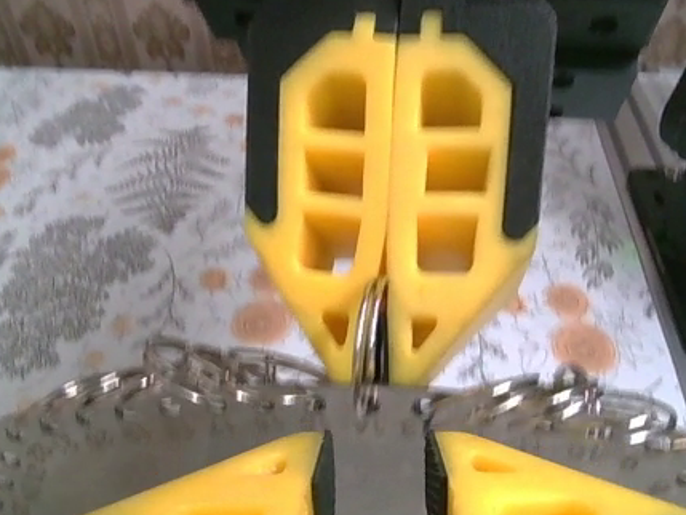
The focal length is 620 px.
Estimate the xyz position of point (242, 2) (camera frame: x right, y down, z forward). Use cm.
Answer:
(-2.1, -5.4, 13.1)

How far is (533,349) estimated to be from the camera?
381 millimetres

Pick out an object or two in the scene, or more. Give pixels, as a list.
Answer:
- flat grey strip [379, 487]

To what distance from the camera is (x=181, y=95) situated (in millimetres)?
643

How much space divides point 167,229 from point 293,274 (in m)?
0.39

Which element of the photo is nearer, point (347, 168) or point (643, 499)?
point (643, 499)

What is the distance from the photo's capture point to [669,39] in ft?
2.07

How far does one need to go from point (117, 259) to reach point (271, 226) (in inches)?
14.98

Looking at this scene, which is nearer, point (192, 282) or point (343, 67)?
point (343, 67)

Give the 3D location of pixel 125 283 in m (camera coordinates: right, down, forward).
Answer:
(-0.150, 0.018, 0.439)

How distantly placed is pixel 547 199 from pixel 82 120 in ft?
1.46

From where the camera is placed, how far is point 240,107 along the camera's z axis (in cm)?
61.8

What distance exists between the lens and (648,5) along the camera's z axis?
0.12 meters

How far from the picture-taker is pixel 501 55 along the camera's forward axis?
0.326 ft

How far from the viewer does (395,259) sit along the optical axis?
0.10m

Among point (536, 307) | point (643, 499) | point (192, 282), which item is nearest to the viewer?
point (643, 499)

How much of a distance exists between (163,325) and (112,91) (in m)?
0.35

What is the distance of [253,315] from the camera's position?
1.349 feet
